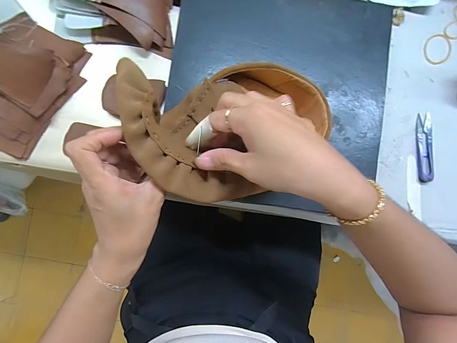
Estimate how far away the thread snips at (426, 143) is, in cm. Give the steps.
Edges: (419, 113), (422, 183)
Actual span ≈ 10.5 cm
Apparent span = √((422 - 419)² + (183 - 113)²) = 70 px
Focal length ≈ 260 px
Depth = focal length · actual span / apparent span = 260 · 10.5 / 70 = 39.0 cm
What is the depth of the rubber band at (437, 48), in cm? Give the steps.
Edges: (437, 33), (437, 65)
Actual span ≈ 4.8 cm
Apparent span = 65 - 33 = 32 px
Depth = focal length · actual span / apparent span = 260 · 4.8 / 32 = 39.0 cm
